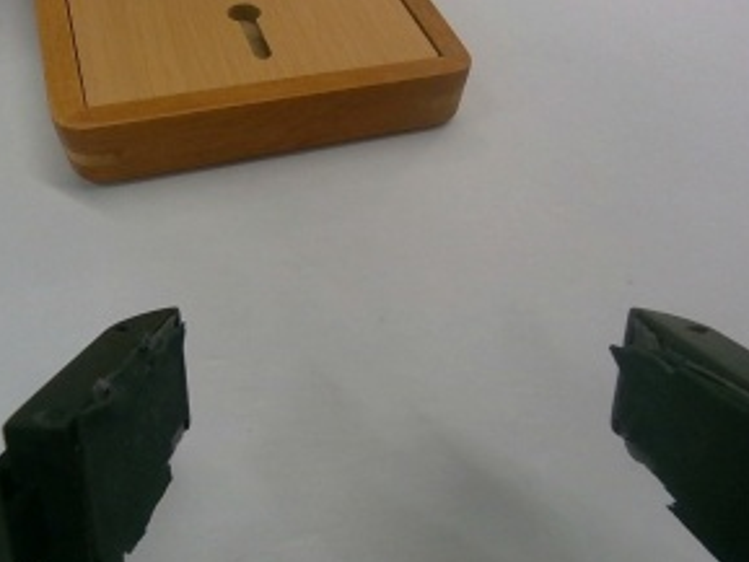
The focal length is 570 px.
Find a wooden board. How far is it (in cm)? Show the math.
Location: (198, 81)
Edge pixels: (50, 89), (460, 89)
Span in the image = 460 - 50 = 410 px
Physical span ~ 11.6 cm
Depth = focal length * physical span / span in the image = 570 * 11.6 / 410 = 16.1 cm
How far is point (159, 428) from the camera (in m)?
0.08
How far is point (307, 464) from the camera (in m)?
0.12
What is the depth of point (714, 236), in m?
0.17
